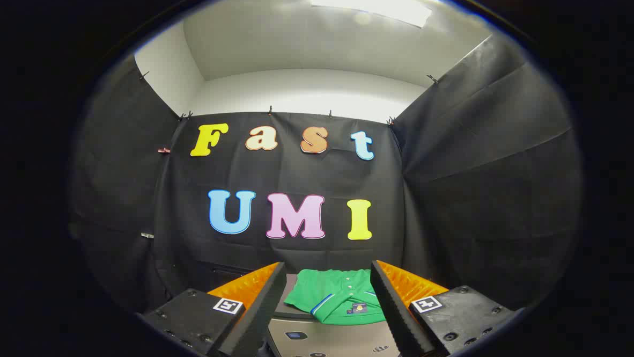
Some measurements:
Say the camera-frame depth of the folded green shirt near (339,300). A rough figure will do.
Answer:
0.28 m
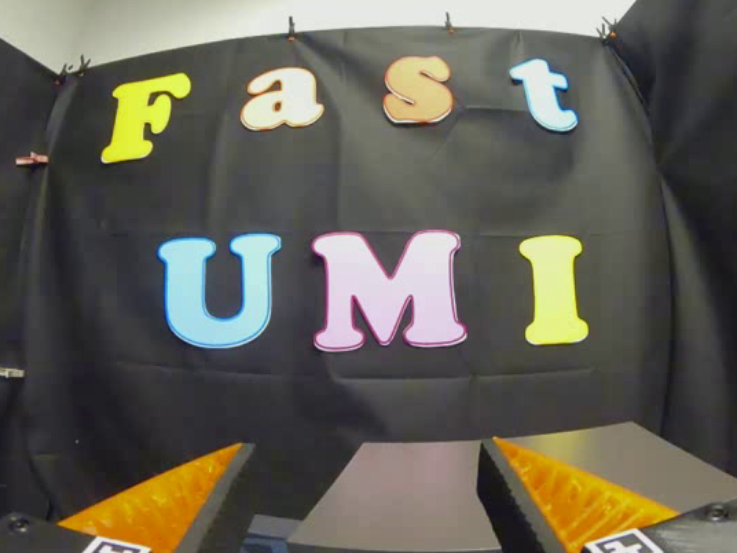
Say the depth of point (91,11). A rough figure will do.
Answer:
1.71 m
